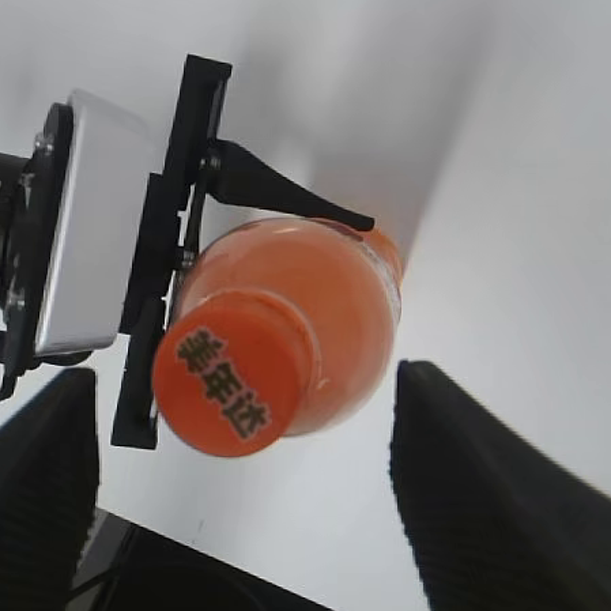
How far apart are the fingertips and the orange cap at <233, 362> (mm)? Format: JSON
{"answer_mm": 10}
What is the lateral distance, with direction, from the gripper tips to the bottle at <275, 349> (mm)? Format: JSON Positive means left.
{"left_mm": -5}
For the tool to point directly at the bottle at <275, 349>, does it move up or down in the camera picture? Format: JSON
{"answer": "up"}
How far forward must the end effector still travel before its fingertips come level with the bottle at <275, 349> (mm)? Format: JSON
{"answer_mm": 6}
